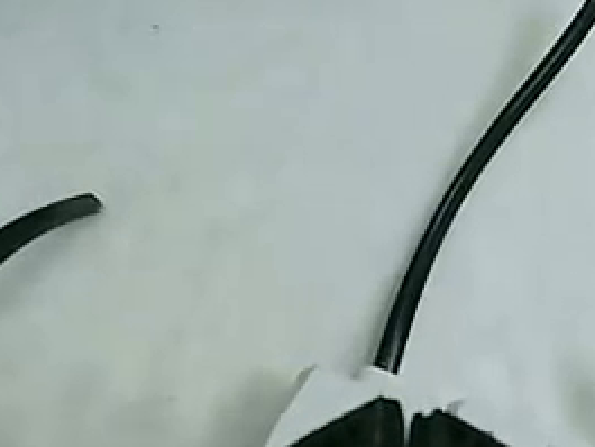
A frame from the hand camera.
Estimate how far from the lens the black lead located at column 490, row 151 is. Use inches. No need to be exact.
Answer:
9 inches
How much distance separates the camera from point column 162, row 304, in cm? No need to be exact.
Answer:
22 centimeters
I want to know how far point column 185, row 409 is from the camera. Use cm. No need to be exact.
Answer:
20 centimeters
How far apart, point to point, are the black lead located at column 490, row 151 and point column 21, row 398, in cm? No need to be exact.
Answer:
12 centimeters
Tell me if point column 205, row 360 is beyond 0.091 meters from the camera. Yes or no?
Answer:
Yes
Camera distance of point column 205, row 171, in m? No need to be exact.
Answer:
0.24 meters
